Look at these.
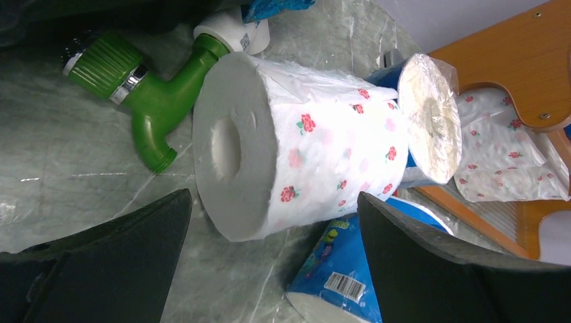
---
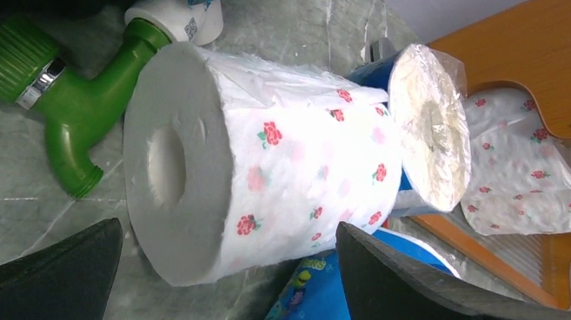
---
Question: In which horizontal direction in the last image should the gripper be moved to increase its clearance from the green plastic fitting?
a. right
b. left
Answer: a.

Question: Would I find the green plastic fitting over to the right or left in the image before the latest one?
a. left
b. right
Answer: a.

